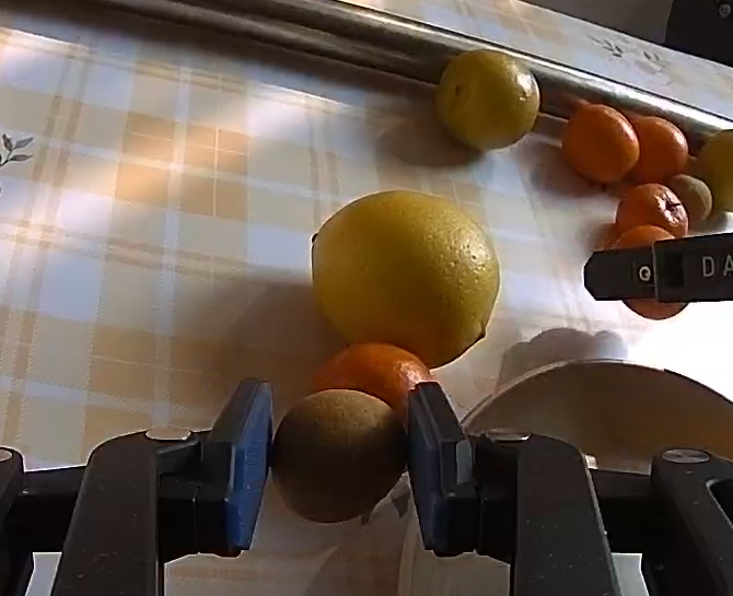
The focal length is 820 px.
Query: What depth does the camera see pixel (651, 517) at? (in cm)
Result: 9.5 centimeters
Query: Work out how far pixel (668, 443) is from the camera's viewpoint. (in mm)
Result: 290 millimeters
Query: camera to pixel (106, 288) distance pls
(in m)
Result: 0.253 meters
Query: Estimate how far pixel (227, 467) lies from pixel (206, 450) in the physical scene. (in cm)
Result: 0.6 centimeters
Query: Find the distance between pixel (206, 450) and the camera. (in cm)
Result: 11.2 centimeters
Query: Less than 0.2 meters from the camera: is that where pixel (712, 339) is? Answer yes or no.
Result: No
